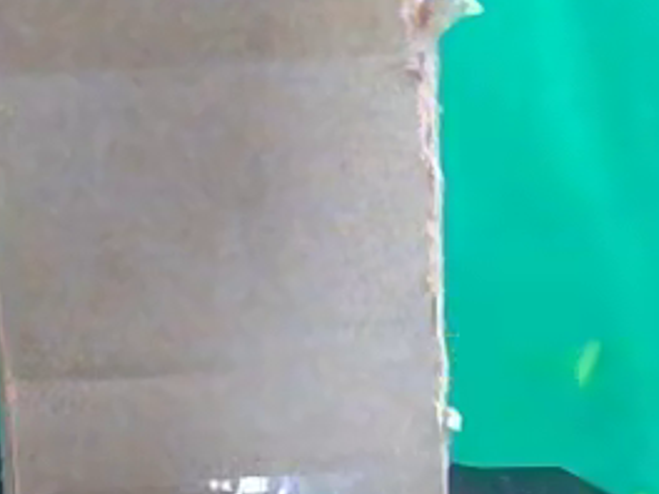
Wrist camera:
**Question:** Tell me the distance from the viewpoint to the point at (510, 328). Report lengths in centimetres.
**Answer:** 45.1

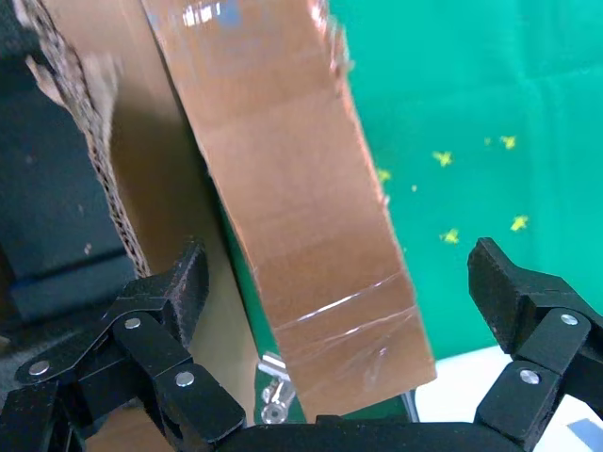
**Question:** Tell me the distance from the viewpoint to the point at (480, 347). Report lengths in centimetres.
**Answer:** 43.6

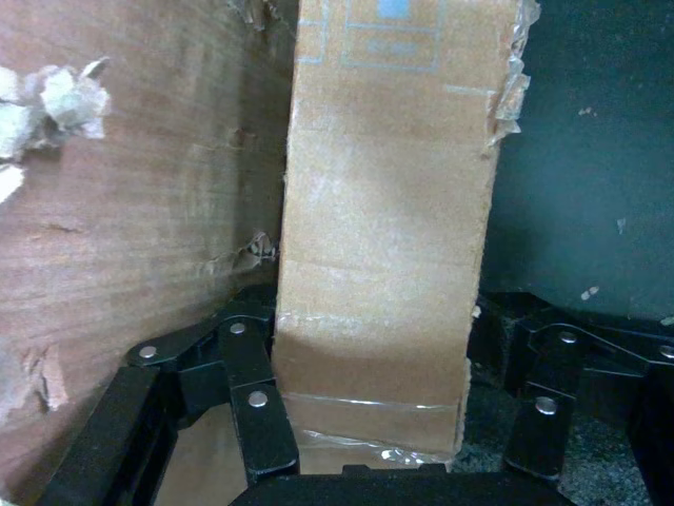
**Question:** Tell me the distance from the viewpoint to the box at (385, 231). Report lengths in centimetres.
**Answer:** 12.0

